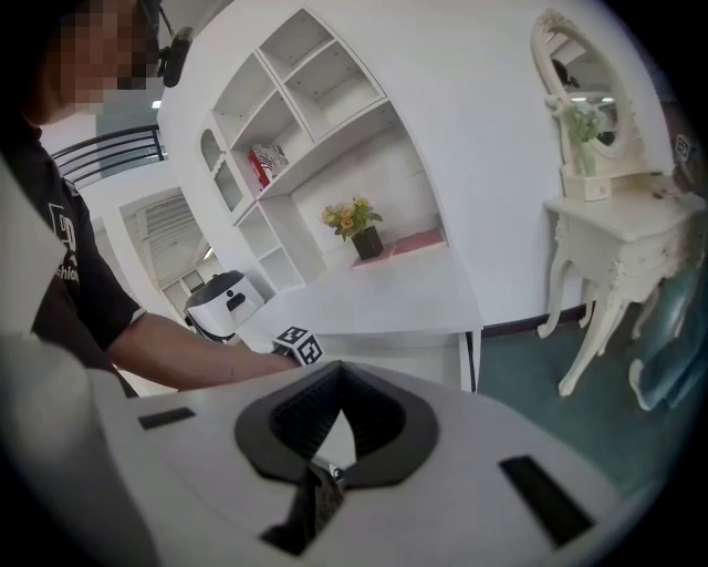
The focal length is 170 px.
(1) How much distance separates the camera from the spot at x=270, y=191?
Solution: About 0.702 metres.
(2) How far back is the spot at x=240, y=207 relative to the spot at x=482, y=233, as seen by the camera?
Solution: 0.140 metres farther.
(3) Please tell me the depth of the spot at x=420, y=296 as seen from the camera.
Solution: About 0.383 metres from the camera.
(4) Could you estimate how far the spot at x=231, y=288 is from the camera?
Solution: Looks like 1.136 metres.
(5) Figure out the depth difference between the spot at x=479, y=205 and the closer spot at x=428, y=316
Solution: The spot at x=479, y=205 is farther by 0.260 metres.
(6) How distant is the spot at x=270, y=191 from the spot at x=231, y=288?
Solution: That's roughly 0.831 metres.
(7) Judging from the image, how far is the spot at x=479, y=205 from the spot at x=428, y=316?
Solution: They're about 0.626 metres apart.
